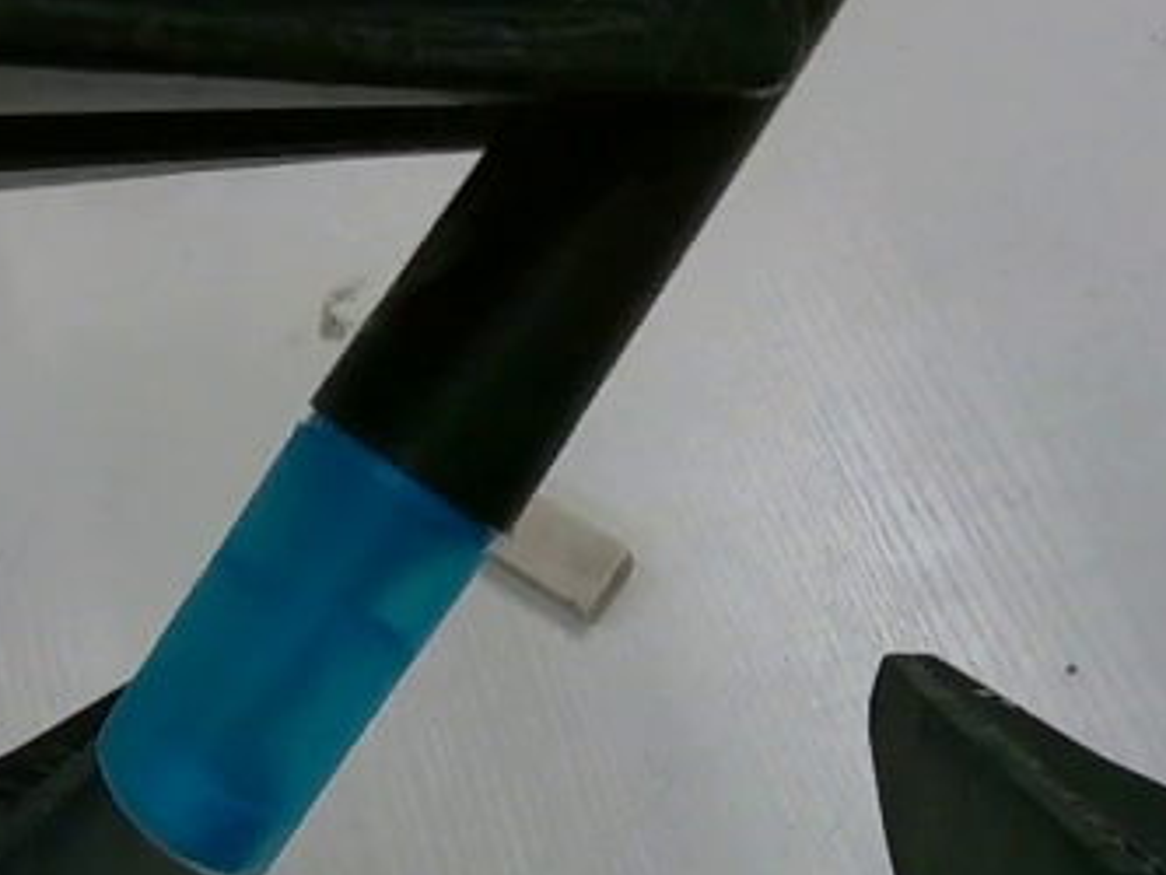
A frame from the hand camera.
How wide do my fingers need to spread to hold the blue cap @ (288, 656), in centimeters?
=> 1.7 centimeters.
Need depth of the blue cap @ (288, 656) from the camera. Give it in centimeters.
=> 9.9 centimeters.
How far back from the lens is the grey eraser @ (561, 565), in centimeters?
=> 34.9 centimeters.
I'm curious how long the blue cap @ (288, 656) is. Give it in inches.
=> 1.3 inches.
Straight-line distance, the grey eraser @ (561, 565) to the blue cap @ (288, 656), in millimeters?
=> 251 millimeters.
